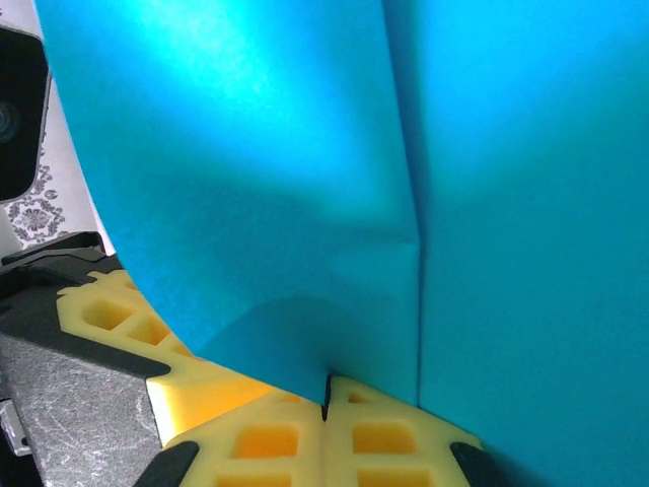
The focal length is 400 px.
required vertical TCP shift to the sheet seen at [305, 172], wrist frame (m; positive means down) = -0.06
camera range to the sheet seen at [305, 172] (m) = 0.06
